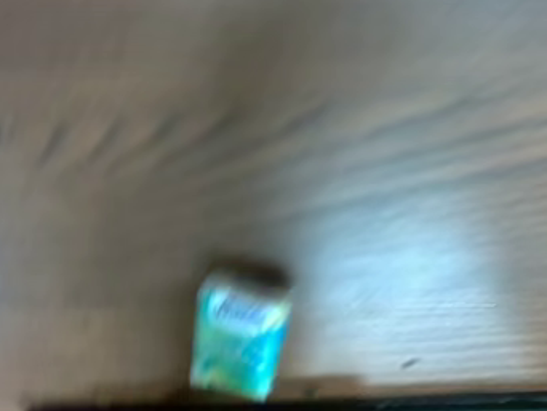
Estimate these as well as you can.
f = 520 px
The width across the teal-and-white plastic packet located at (242, 317) works out to 5cm.
The teal-and-white plastic packet located at (242, 317) appears at a camera distance of 30cm.
